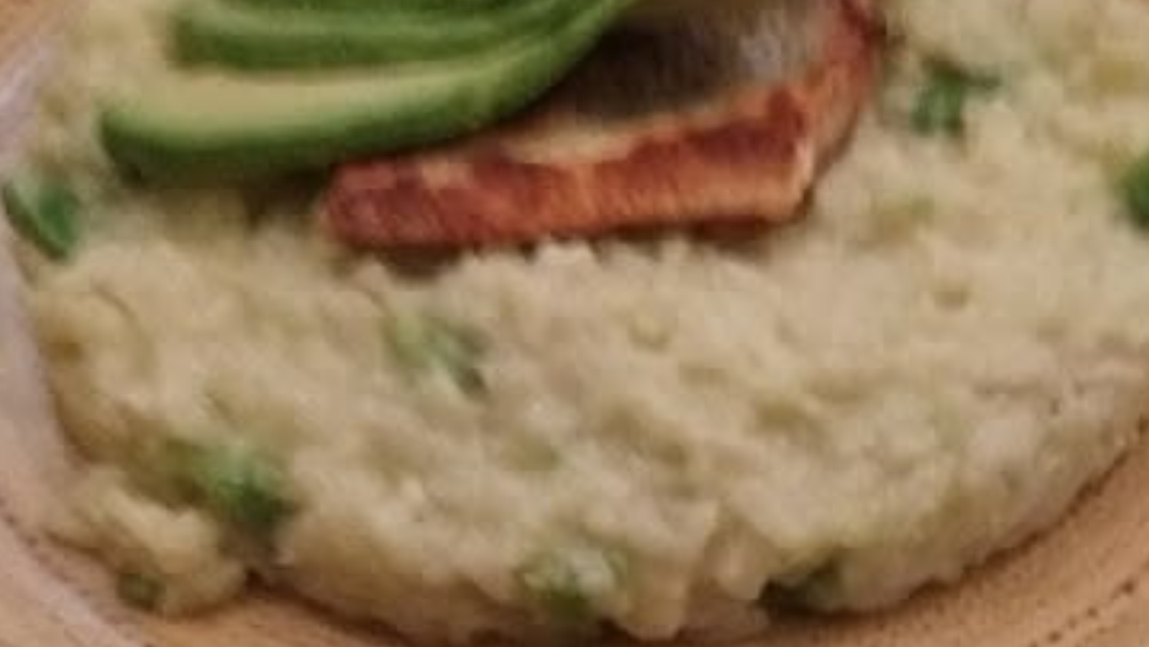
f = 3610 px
(1) Distance between the fanned avocado slices seen at (x=388, y=43) and the seared sea bass fillet seen at (x=673, y=88) please
Solution: 44 mm
(2) What's the camera depth reading for the seared sea bass fillet seen at (x=673, y=88)?
Solution: 540 mm
(3) Need depth of the fanned avocado slices seen at (x=388, y=43) from the camera.
Solution: 528 mm
(4) What's the distance to point (x=139, y=459) from the camera position?
Solution: 509 mm
(5) What's the range from the camera to the mound of risotto seen at (x=628, y=337)?
Solution: 505 mm
(6) I'm wondering how far the mound of risotto seen at (x=628, y=337) is from the avocado slice seen at (x=337, y=107).
Solution: 56 mm
(7) Estimate the distance from the camera to the avocado slice seen at (x=337, y=107).
Solution: 521 mm
(8) Depth reading at point (x=241, y=427)?
Solution: 506 mm
